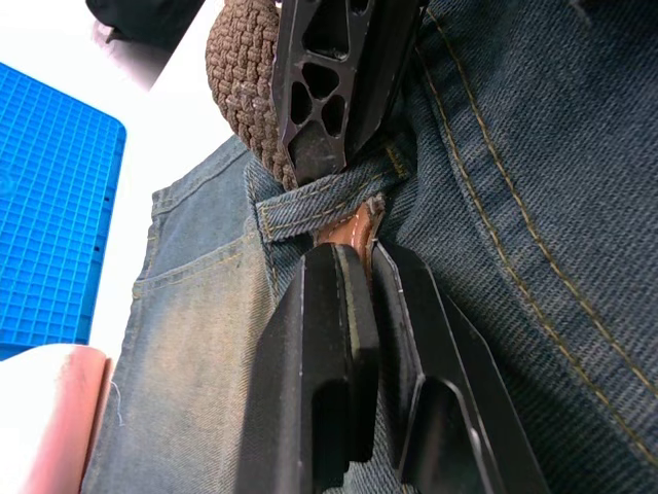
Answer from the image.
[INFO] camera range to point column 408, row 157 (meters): 0.103
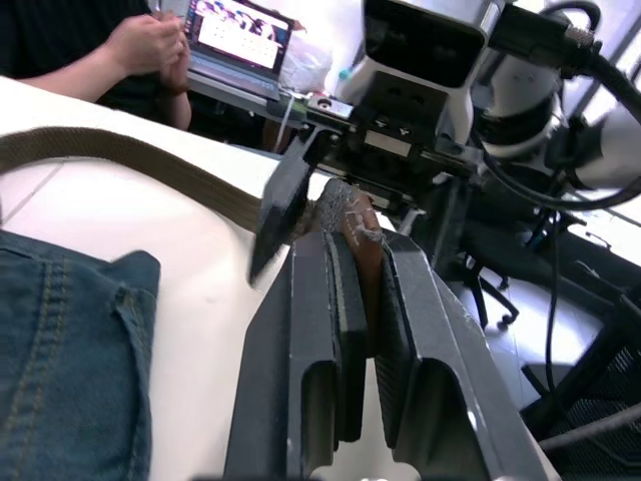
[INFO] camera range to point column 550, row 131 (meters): 0.294
